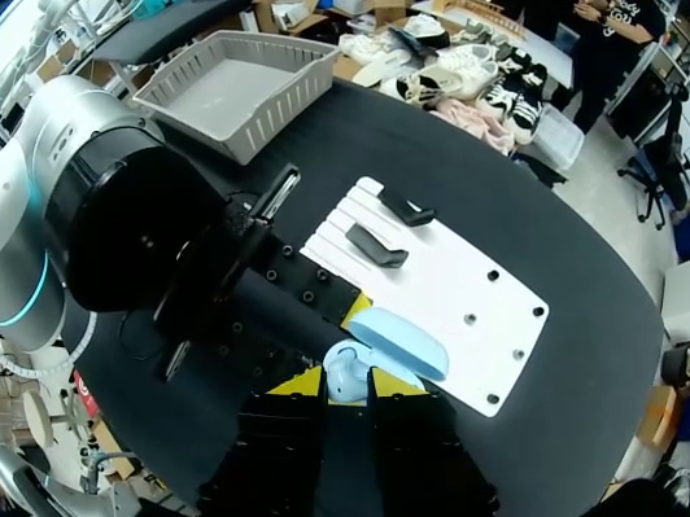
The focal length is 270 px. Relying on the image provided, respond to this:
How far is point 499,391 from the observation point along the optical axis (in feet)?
0.831

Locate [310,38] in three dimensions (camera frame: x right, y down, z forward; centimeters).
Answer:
(-21.3, -134.8, 126.1)

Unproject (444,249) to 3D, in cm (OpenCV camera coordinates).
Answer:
(11.6, -1.1, 30.5)

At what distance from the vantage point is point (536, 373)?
0.857 feet

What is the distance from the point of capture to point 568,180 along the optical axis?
1.215 metres

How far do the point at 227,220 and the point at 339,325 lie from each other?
72 mm

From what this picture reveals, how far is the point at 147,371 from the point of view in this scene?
27.7 cm

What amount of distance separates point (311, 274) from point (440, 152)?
1.050ft

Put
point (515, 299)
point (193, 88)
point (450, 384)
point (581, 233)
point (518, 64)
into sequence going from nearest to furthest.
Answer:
1. point (450, 384)
2. point (515, 299)
3. point (581, 233)
4. point (193, 88)
5. point (518, 64)

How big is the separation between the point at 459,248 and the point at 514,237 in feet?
0.300

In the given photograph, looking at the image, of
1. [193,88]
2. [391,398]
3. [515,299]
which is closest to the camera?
[391,398]

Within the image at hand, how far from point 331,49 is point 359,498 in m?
0.627

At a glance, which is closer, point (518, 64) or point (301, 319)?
point (301, 319)

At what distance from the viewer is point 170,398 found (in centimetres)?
26.7

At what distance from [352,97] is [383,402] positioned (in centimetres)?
44.6

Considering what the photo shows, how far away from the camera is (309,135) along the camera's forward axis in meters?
0.374

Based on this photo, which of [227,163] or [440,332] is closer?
[440,332]

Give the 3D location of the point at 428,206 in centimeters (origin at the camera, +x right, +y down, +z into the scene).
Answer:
(10.6, -6.6, 33.1)

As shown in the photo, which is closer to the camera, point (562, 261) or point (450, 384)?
point (450, 384)

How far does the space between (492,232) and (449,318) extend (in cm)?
13.1

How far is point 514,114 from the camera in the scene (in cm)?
62.6

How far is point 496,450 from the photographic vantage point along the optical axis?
0.236 m

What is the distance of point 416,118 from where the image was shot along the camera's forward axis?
380mm
